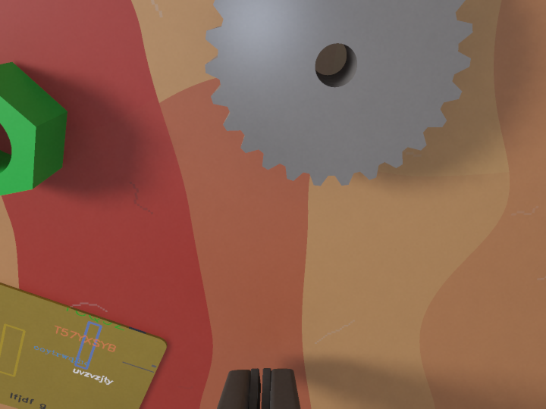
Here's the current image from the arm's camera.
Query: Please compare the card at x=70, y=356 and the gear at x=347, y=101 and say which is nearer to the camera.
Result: gear
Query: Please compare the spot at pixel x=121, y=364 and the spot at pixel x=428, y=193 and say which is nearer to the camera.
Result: spot at pixel x=428, y=193
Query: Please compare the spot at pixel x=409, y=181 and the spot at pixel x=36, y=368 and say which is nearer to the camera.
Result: spot at pixel x=409, y=181
